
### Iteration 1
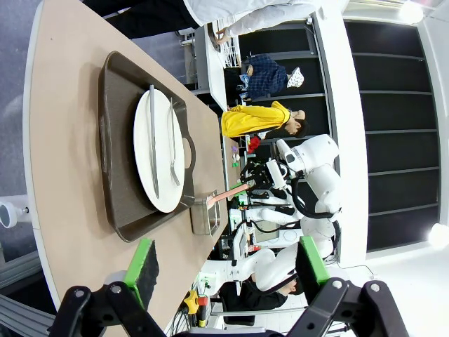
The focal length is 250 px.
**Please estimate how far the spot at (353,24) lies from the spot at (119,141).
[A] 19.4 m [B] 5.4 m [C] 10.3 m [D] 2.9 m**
B

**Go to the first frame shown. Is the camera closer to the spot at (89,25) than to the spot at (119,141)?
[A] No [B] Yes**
B

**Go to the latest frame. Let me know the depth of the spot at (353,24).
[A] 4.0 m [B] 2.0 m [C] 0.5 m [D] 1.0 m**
A


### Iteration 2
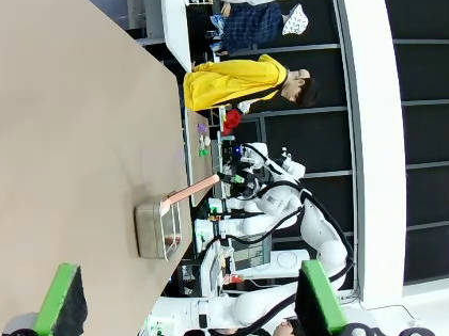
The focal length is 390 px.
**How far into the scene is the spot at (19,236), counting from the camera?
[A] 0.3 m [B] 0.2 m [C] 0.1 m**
A

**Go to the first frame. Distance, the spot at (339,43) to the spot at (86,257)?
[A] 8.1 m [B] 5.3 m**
B


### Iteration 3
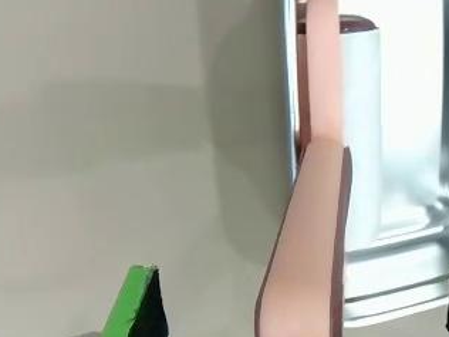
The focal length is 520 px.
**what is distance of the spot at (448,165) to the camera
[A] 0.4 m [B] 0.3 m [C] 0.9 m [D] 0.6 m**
B

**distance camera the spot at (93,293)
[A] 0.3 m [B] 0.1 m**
A


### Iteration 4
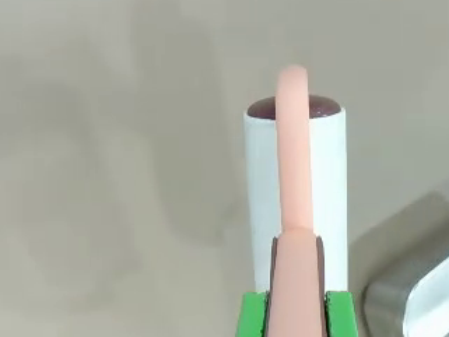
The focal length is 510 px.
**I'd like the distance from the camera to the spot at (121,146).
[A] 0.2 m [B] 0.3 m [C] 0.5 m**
B


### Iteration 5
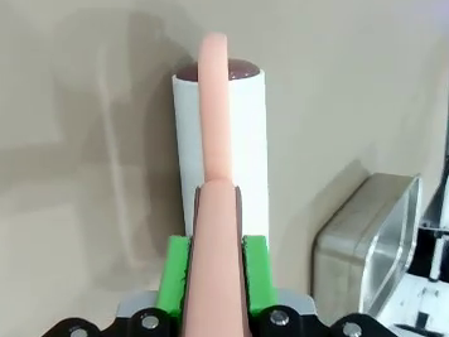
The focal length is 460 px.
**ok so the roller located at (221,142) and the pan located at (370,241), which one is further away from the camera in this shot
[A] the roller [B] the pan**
B

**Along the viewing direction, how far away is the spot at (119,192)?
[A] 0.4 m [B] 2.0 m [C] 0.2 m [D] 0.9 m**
C

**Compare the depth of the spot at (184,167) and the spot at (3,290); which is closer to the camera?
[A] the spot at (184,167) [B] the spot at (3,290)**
B

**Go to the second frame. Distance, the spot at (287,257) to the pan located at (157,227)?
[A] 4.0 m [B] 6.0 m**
A


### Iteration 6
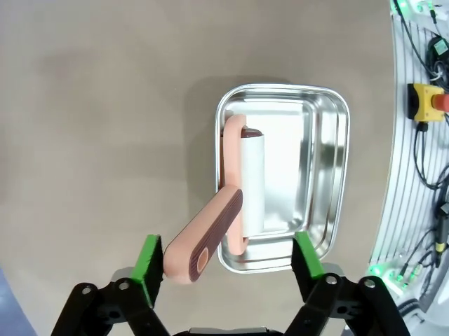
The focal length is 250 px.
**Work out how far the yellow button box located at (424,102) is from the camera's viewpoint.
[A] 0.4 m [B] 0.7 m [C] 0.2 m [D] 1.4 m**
A

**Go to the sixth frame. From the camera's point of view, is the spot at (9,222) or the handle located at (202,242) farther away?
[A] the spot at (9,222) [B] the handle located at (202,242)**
A

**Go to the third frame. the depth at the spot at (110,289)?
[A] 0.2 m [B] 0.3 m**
B

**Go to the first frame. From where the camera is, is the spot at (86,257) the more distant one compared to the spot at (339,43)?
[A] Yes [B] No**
B

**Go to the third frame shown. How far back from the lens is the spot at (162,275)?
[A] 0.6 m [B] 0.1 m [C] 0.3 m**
C

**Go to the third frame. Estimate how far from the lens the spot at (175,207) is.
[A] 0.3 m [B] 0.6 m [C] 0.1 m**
A

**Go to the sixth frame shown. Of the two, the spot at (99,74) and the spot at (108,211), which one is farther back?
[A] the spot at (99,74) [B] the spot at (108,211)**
B

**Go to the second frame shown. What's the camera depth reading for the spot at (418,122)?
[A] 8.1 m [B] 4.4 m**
B

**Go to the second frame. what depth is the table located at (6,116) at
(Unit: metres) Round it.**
0.3 m.

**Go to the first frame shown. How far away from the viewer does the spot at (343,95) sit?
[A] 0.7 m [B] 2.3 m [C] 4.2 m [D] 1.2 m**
C

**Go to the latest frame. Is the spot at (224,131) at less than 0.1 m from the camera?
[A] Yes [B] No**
B

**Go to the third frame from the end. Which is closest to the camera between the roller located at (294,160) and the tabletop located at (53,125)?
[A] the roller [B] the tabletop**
A

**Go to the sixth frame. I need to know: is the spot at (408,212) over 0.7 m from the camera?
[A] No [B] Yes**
A

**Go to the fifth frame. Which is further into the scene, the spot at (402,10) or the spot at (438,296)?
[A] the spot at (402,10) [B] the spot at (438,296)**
B

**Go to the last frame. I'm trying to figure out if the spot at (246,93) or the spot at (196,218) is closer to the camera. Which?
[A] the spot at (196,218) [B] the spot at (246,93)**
A

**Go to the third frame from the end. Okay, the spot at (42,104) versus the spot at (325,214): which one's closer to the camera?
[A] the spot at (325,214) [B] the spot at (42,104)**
A

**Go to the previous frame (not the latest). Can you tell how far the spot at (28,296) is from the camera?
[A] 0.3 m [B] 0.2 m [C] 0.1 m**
B

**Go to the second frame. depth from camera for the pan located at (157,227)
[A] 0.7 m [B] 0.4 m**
A

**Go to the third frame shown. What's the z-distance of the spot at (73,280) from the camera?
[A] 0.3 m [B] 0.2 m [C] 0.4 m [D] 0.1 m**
A

